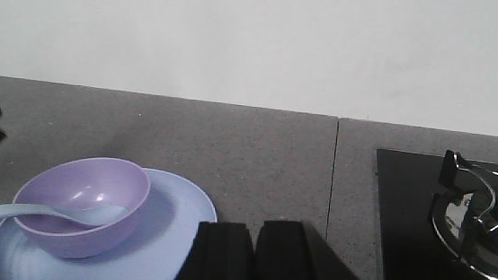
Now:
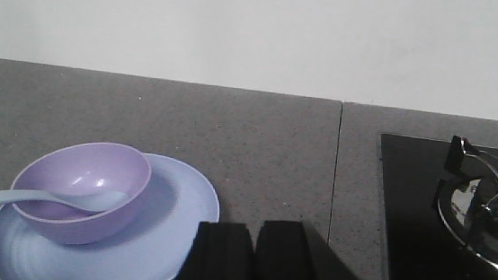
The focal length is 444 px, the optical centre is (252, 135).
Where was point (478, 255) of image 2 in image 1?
[472, 267]
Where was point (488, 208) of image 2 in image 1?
[480, 220]
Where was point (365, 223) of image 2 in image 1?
[361, 236]
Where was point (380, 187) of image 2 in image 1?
[376, 201]
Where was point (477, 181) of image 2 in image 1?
[471, 195]
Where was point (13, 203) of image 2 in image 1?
[15, 217]
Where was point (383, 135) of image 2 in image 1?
[378, 150]
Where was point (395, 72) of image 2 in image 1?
[389, 88]
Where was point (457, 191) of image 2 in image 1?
[451, 205]
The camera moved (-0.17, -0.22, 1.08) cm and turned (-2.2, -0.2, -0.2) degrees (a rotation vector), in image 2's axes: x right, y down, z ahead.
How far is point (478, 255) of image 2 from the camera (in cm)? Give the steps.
In image 1: (472, 267)
Lens distortion: small
Without the rotation = (472, 267) rotated by (2.2, 0.2, 0.2) degrees = (471, 250)
Disparity in x = 471 − 478 = -7 px, too small to triangulate
Depth by eye ≈ 44.9 cm
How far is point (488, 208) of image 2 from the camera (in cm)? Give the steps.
In image 1: (480, 220)
Lens distortion: small
Without the rotation = (480, 220) rotated by (2.2, 0.2, 0.2) degrees = (480, 203)
Disparity in x = 480 − 488 = -8 px, too small to triangulate
Depth by eye ≈ 43.2 cm
